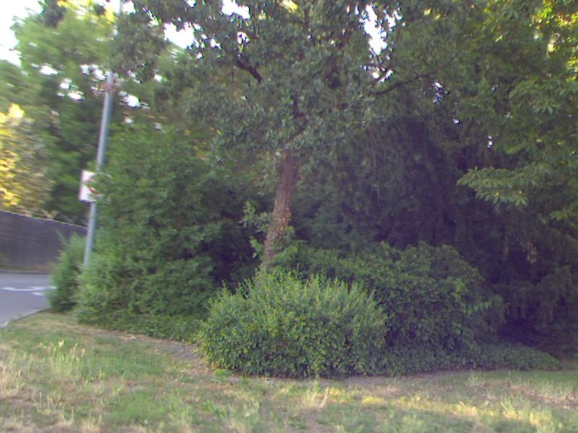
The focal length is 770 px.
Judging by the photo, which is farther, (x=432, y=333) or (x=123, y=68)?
(x=432, y=333)

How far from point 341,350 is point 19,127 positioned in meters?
30.0

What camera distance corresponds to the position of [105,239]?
14.9 meters

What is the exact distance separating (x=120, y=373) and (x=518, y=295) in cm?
1046

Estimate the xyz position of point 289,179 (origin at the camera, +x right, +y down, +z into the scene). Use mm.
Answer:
(42, -615, 13806)

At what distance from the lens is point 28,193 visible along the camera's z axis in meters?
36.7

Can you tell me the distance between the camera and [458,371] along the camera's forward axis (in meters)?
13.6

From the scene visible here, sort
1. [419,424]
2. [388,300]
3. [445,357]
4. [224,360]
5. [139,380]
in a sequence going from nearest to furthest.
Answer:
[419,424], [139,380], [224,360], [388,300], [445,357]

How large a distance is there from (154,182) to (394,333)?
5.31m

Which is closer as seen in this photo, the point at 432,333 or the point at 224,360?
the point at 224,360

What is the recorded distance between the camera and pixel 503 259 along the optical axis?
17.2 metres

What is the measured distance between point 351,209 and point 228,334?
7940 millimetres

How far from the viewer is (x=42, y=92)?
2036 inches

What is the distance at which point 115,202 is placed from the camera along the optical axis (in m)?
15.0

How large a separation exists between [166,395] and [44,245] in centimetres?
2832

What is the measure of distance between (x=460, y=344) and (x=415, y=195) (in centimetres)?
450

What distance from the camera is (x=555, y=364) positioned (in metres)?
16.2

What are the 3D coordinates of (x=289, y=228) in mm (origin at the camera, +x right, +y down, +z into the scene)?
(28, 228, 15051)

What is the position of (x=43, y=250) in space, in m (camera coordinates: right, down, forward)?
(-10.64, 1.51, 35.17)

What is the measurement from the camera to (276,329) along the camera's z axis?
10236mm

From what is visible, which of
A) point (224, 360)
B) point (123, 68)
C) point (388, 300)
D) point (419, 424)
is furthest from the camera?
point (388, 300)

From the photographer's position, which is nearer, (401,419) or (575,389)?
(401,419)

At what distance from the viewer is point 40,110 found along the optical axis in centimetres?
5325
